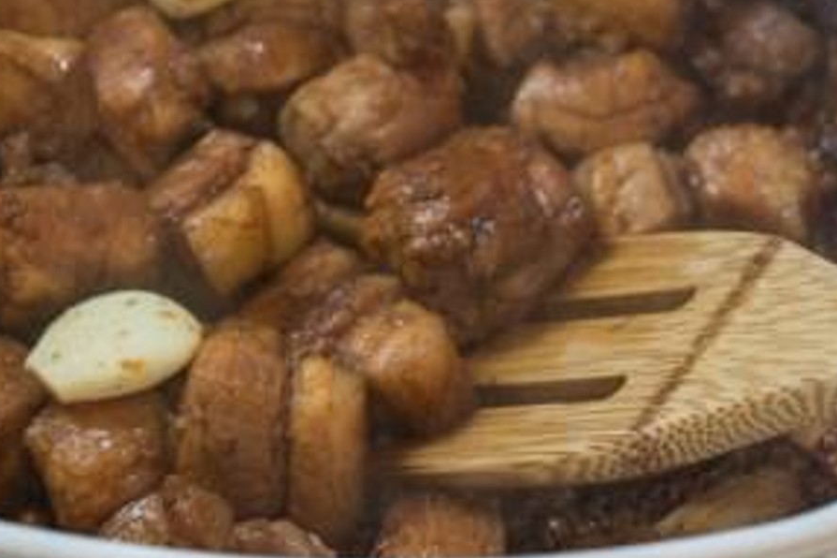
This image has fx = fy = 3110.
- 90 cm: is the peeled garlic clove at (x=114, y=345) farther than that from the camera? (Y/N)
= N
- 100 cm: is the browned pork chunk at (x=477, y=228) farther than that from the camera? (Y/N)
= N
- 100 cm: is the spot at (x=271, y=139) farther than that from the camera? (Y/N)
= N
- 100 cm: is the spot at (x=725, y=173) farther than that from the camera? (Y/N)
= N
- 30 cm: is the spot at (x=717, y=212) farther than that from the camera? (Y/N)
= Y
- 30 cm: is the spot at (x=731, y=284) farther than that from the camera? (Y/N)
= Y
